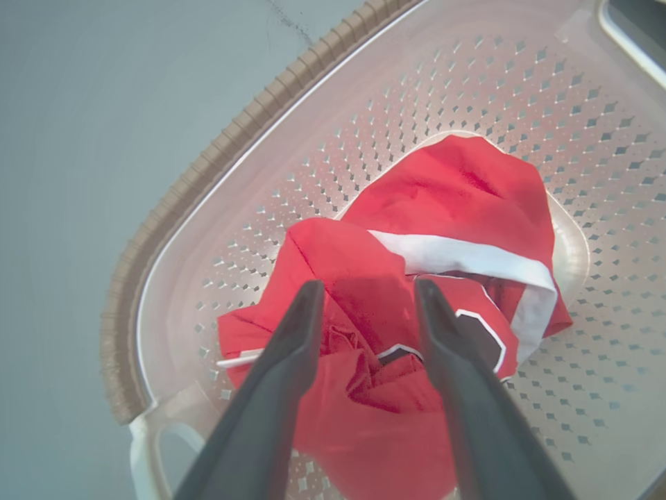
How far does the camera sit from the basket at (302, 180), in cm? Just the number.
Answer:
22
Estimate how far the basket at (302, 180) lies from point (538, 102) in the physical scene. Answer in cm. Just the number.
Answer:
16
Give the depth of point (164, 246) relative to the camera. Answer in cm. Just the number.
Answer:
17
